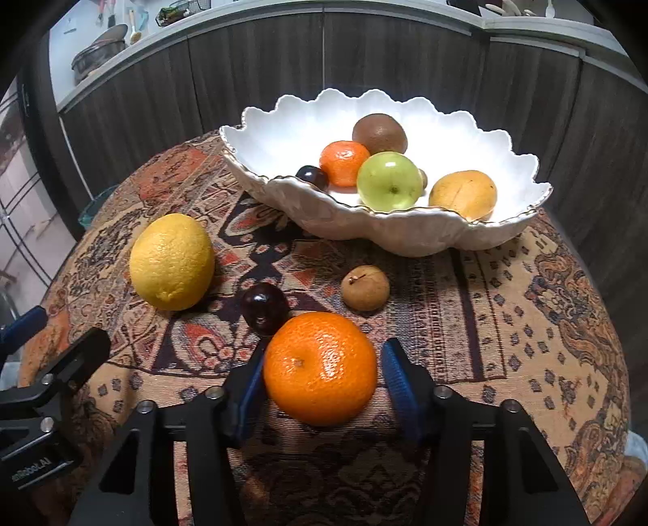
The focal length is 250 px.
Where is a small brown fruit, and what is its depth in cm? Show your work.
Location: (365, 285)
Edges: (341, 288), (389, 288)
Apparent size = 389 - 341 = 48 px
Actual size ~ 2.6 cm
Distance from the camera = focal length * actual size / apparent size = 250 * 2.6 / 48 = 13.5 cm
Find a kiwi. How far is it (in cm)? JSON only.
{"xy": [379, 132], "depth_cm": 20.1}
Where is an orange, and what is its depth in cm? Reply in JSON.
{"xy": [320, 371], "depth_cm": 8.4}
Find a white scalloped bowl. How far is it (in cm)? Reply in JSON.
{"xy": [264, 152], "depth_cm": 20.8}
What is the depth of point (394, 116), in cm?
26.8
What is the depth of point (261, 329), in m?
0.121
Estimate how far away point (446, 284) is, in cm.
15.1
